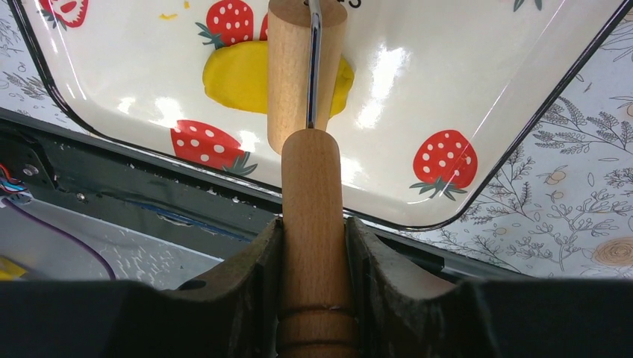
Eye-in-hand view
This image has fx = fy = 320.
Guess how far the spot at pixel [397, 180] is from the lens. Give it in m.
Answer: Roughly 0.269 metres.
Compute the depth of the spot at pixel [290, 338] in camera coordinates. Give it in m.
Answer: Maybe 0.106 metres.
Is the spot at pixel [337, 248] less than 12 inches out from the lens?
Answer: Yes
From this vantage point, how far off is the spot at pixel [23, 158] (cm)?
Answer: 35.1 centimetres from the camera.
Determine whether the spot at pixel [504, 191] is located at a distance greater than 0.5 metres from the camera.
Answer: No
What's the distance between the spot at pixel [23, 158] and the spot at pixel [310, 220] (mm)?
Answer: It comes to 393 millimetres.
